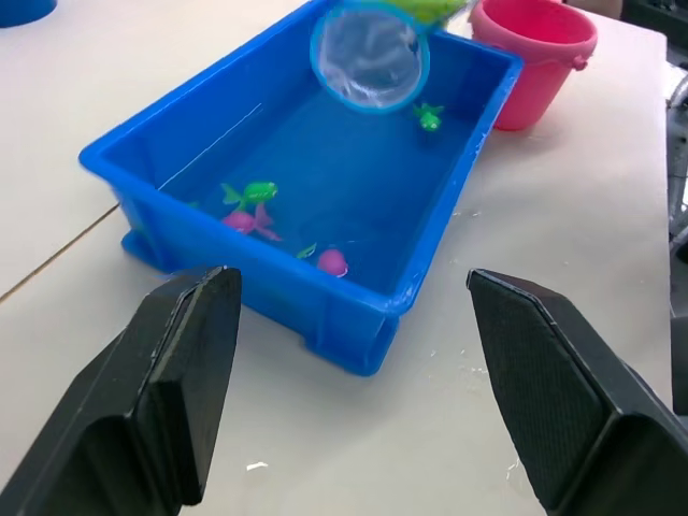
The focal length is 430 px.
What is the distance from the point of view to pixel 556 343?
0.210 ft

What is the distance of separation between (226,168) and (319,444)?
0.192m

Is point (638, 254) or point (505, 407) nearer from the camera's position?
point (505, 407)

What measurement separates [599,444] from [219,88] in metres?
0.276

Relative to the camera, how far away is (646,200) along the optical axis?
0.373 metres

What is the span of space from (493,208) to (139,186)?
0.828ft

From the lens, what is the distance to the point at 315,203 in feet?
0.944

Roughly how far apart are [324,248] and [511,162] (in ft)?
0.681

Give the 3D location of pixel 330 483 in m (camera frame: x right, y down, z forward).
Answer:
(-0.004, 0.103, 0.197)

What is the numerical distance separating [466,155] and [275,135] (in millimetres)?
151

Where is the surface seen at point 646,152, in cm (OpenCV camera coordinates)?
(31.3, -11.4, 41.8)

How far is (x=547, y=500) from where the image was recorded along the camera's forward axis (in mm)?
67

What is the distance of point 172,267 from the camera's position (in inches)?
9.79

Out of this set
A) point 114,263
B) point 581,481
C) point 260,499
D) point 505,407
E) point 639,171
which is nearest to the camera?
point 581,481

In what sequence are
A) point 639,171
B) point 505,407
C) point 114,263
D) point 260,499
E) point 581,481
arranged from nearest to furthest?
point 581,481
point 505,407
point 260,499
point 114,263
point 639,171

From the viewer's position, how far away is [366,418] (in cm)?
21.6

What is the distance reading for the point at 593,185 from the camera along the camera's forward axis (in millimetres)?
372

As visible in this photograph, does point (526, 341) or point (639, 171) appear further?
point (639, 171)

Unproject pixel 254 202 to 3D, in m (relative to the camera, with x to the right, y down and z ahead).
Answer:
(-0.056, -0.040, 0.276)

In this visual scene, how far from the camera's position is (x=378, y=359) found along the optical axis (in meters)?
0.230

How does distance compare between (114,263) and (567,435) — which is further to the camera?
(114,263)

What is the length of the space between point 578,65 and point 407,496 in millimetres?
369

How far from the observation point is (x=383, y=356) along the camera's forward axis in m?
0.231
